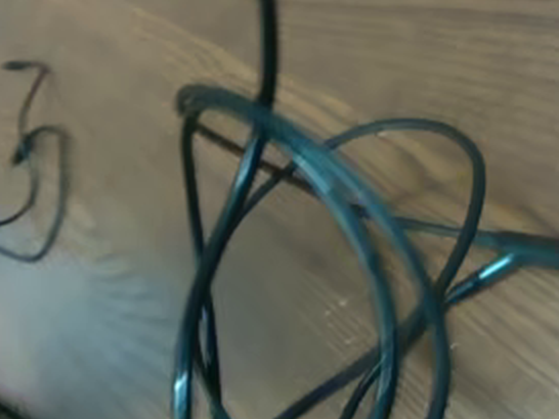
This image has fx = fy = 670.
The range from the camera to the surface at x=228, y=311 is 38 centimetres.
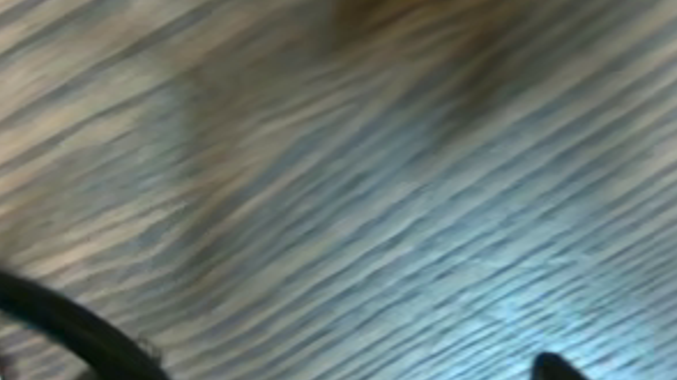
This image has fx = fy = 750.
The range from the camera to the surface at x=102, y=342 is 15 centimetres.
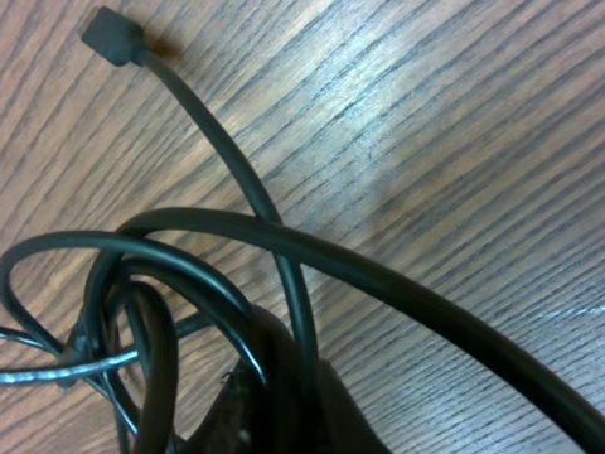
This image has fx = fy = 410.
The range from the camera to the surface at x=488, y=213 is 13 centimetres.
